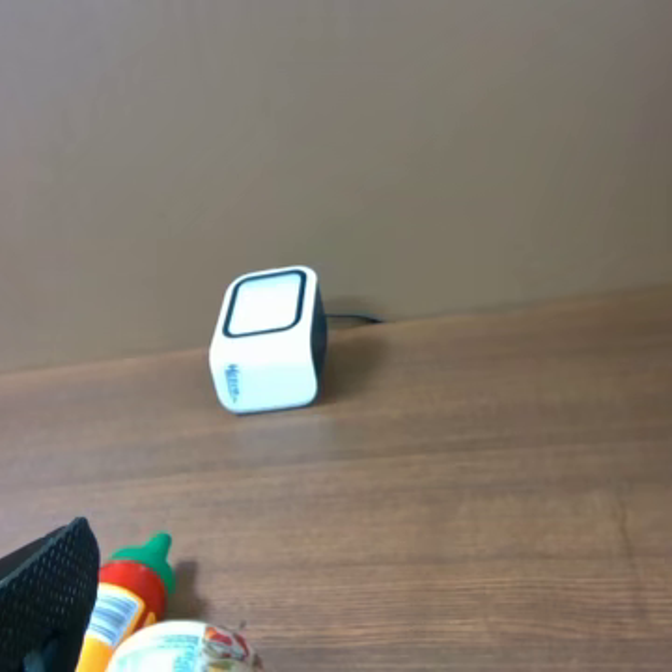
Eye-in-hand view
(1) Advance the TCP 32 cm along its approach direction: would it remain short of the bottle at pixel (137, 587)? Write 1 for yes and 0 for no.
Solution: 0
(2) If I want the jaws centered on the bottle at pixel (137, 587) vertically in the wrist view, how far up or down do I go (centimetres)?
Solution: 17.4 cm down
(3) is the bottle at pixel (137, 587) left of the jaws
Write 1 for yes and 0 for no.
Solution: 1
